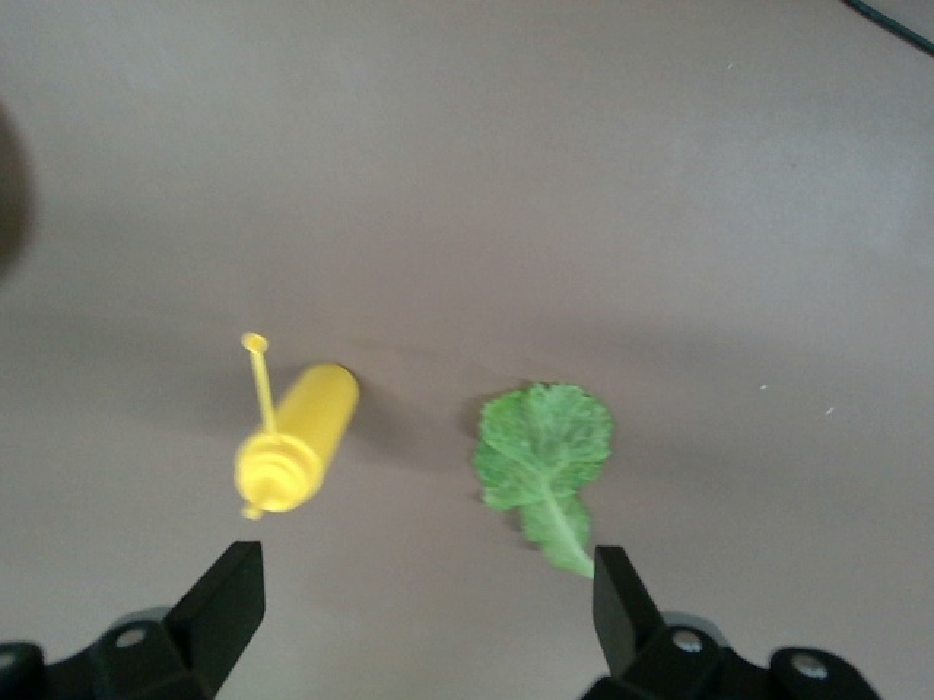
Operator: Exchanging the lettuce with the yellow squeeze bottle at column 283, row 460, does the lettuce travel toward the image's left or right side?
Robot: left
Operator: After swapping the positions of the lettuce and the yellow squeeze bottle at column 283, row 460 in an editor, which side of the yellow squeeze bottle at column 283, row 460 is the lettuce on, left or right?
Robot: left
